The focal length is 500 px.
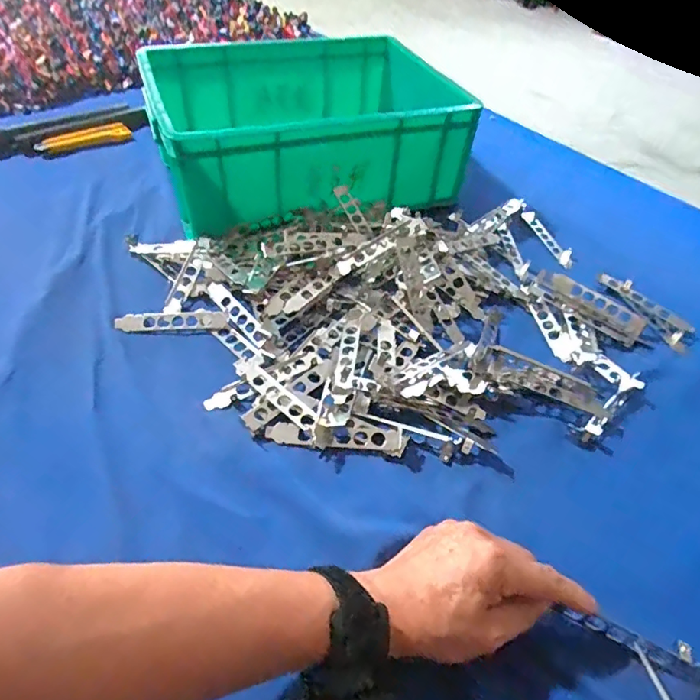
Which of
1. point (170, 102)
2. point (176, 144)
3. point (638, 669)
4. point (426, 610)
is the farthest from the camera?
point (170, 102)

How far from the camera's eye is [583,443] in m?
0.47

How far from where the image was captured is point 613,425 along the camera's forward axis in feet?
1.60

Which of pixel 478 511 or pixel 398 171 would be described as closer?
pixel 478 511

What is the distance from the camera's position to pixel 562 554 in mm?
394

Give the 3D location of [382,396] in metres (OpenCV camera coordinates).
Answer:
(0.030, 0.044, 0.473)

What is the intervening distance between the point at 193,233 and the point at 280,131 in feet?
0.55

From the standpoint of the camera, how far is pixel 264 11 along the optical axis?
135.2 centimetres

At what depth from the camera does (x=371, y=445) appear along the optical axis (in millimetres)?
448

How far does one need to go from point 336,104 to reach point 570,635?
2.710 ft

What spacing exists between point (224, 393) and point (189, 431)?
4.8cm

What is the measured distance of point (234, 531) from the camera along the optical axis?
1.295ft

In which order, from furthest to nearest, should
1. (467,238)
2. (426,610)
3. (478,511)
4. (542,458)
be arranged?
(467,238), (542,458), (478,511), (426,610)

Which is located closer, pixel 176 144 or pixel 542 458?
pixel 542 458

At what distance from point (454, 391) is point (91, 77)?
95.6 cm

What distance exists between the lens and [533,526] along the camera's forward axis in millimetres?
410

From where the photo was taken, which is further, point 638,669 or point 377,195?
point 377,195

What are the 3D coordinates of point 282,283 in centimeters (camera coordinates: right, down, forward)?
(-7.7, -7.6, 57.7)

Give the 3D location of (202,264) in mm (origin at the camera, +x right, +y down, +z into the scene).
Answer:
(-179, -104, 609)

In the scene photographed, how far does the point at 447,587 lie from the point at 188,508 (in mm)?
215

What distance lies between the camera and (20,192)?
736 millimetres

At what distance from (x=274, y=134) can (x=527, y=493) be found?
1.536 ft

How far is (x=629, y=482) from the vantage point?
1.480 feet
